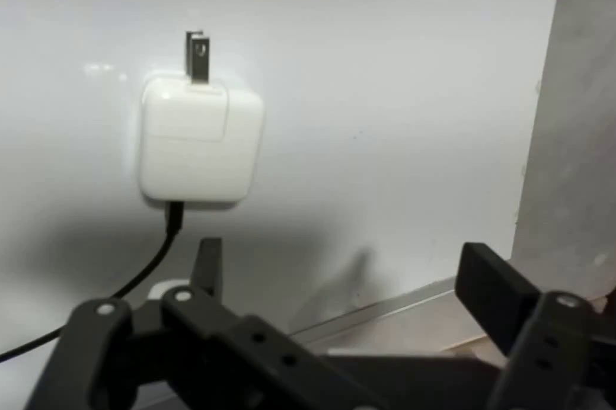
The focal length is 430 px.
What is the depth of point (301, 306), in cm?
26.2
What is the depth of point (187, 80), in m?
0.154
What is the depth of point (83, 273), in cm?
20.7
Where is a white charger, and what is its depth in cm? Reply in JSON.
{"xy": [201, 115], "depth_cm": 15.5}
